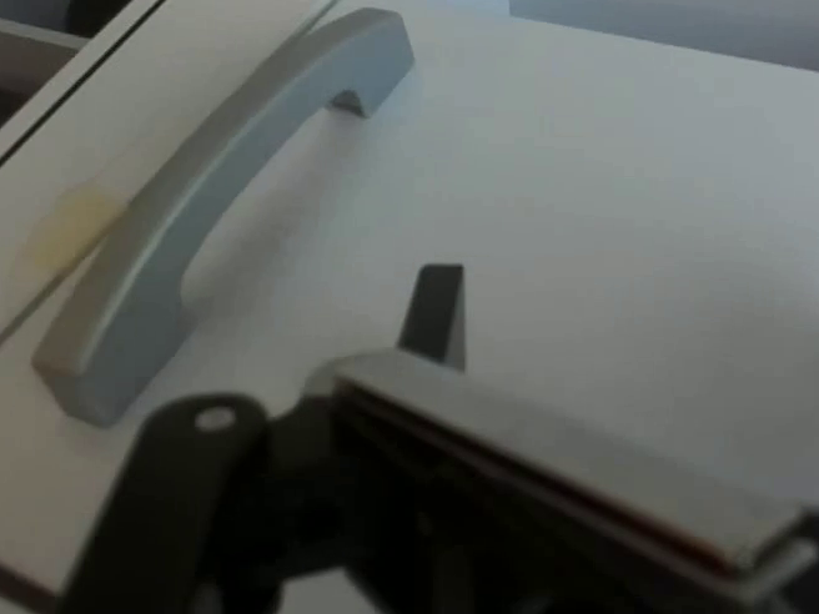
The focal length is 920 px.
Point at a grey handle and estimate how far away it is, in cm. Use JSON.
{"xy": [174, 241], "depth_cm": 19.6}
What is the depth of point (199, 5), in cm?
30.2
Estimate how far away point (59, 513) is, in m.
0.179
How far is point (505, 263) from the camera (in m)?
0.210
